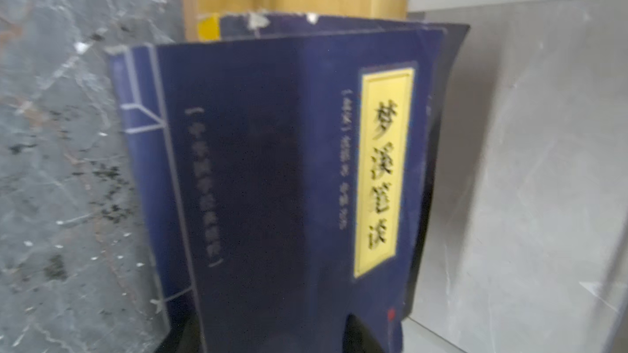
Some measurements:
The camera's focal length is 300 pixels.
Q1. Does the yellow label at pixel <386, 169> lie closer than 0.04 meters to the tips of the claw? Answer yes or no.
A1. No

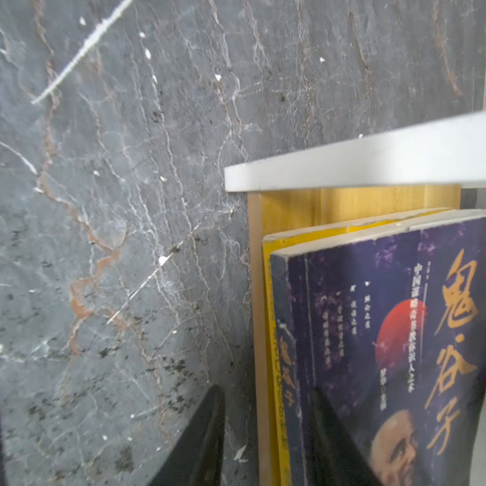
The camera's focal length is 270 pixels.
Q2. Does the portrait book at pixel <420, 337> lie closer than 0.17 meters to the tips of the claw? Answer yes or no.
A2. Yes

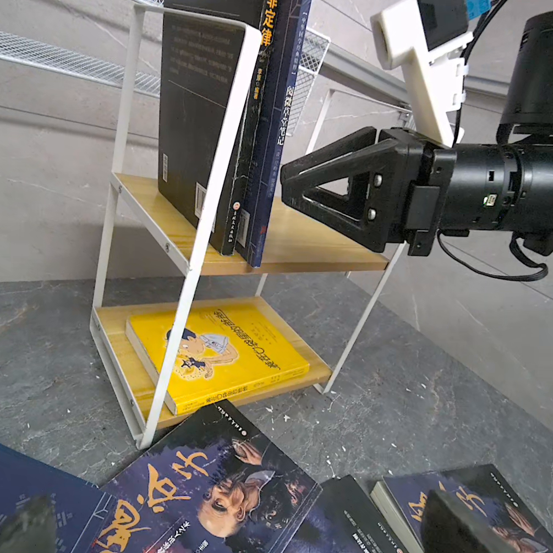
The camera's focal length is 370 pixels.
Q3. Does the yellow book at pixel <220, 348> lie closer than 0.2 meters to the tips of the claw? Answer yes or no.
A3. No

